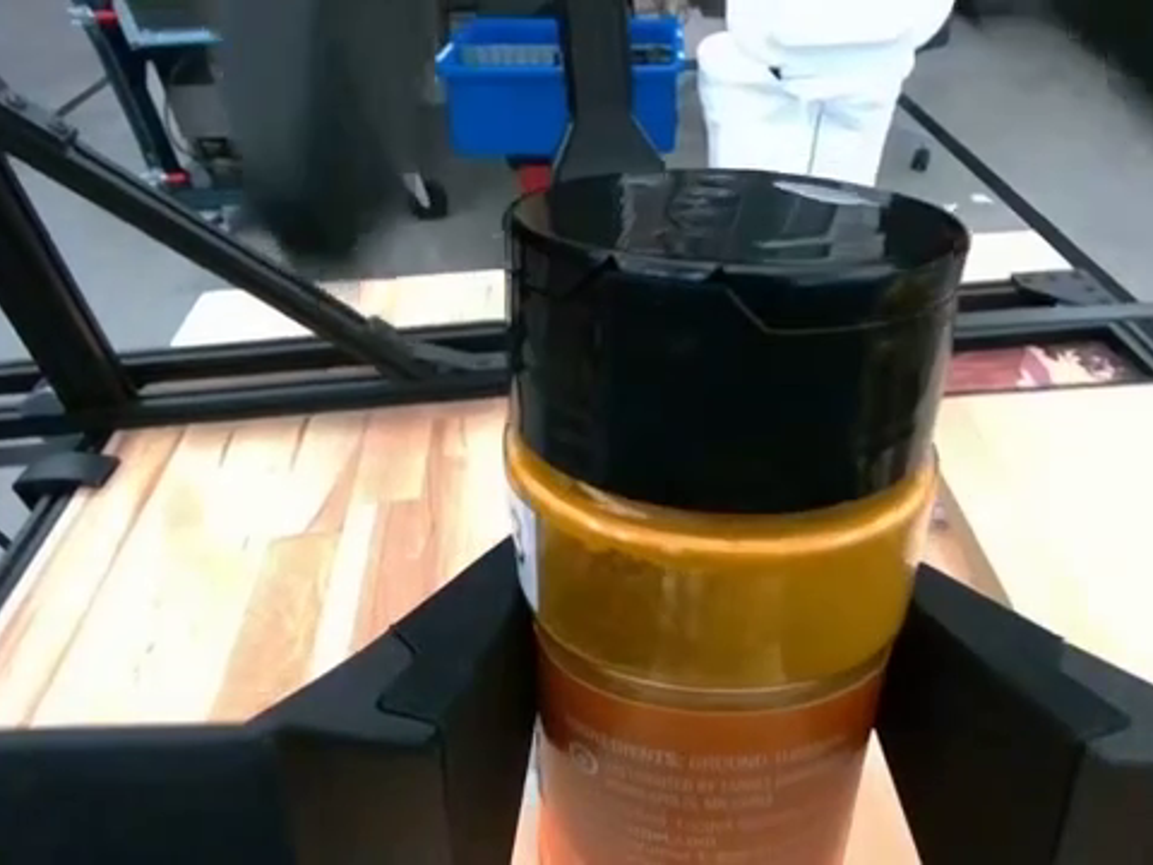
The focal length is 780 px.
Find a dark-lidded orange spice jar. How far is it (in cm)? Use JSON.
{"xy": [731, 296], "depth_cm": 5.8}
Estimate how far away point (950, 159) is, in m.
2.625
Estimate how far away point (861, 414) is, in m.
0.063
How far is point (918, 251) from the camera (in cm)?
6.4
